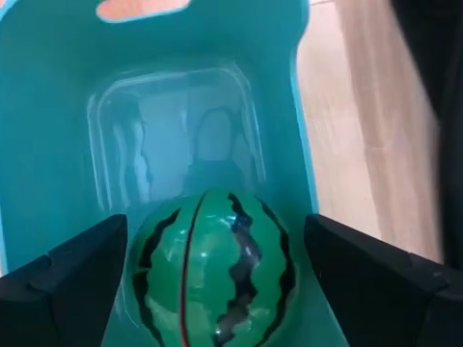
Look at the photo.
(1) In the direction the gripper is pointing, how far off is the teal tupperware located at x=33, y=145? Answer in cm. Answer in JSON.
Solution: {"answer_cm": 1.6}
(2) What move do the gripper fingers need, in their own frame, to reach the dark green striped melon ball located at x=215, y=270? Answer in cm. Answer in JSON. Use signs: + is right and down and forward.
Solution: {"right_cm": -0.3, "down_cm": 0.1, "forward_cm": -2.1}
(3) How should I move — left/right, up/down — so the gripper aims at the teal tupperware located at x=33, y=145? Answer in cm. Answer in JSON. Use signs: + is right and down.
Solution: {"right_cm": -6.9, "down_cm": -2.7}
